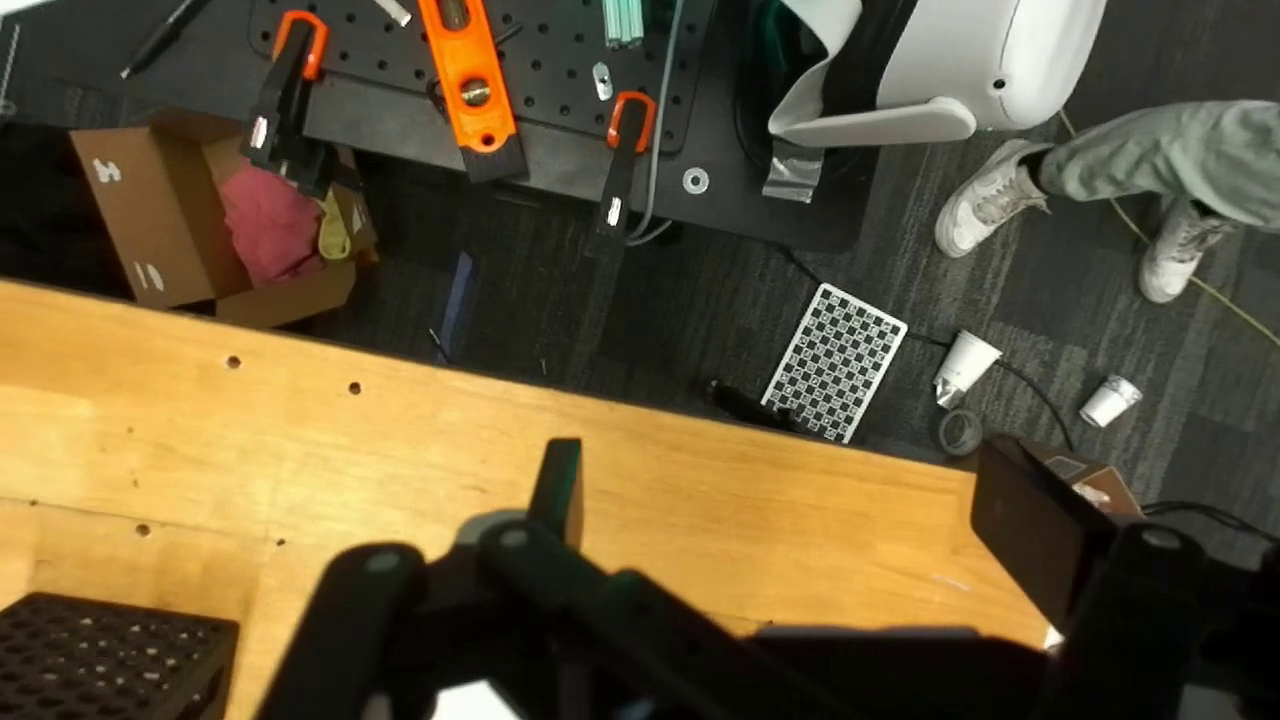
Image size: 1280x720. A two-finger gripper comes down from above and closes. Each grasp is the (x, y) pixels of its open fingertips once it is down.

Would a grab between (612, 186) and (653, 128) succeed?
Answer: No

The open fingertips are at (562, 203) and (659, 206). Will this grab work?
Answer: Yes

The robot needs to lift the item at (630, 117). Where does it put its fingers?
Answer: [[597, 156], [667, 158]]

